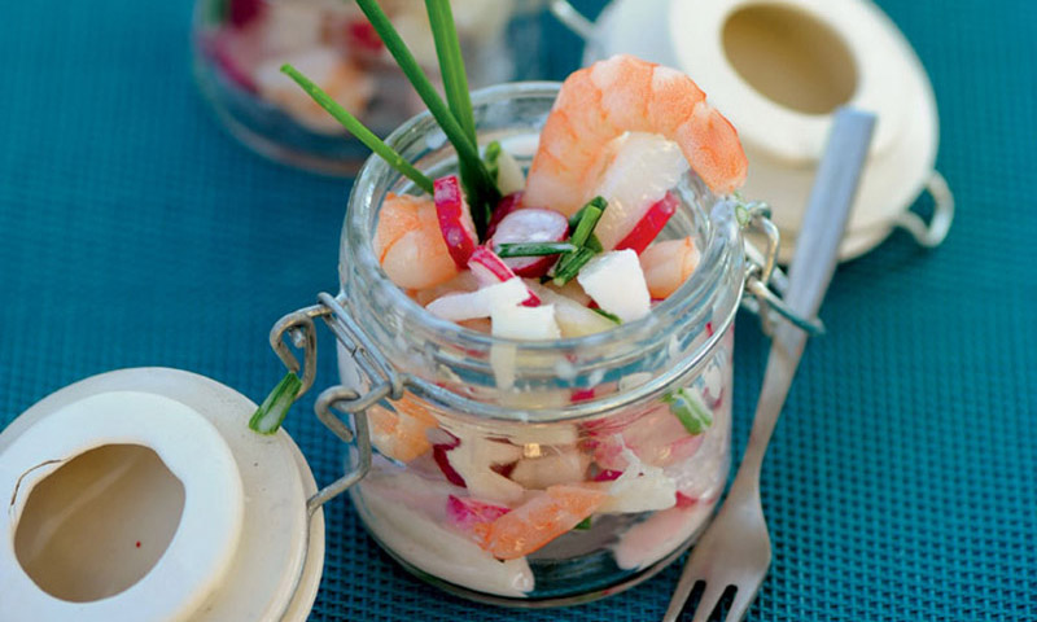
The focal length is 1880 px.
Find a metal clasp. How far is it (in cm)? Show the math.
Position in the image: (337, 394)
Opposite edges: (319, 296), (358, 480)
Apparent size = √((358 - 319)² + (480 - 296)²) = 188 px
Real size ≈ 3.5 cm
Depth = focal length · real size / apparent size = 1880 · 3.5 / 188 = 35.0 cm
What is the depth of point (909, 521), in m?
0.40
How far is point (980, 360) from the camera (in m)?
0.43
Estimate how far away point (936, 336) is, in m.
0.44
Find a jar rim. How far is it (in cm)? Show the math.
Position in the image: (476, 338)
Opposite edges: (348, 206), (736, 307)
Apparent size = √((736 - 348)² + (307 - 206)²) = 401 px
Real size ≈ 7.3 cm
Depth = focal length · real size / apparent size = 1880 · 7.3 / 401 = 34.2 cm
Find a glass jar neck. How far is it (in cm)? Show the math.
Position in the image: (534, 363)
Opposite edges: (344, 246), (721, 336)
Apparent size = √((721 - 344)² + (336 - 246)²) = 388 px
Real size ≈ 7.0 cm
Depth = focal length · real size / apparent size = 1880 · 7.0 / 388 = 33.9 cm
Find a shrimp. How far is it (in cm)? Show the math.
Position in the image: (628, 112)
Opposite edges: (539, 145), (726, 119)
Apparent size = √((726 - 539)² + (145 - 119)²) = 189 px
Real size ≈ 3.5 cm
Depth = focal length · real size / apparent size = 1880 · 3.5 / 189 = 34.8 cm
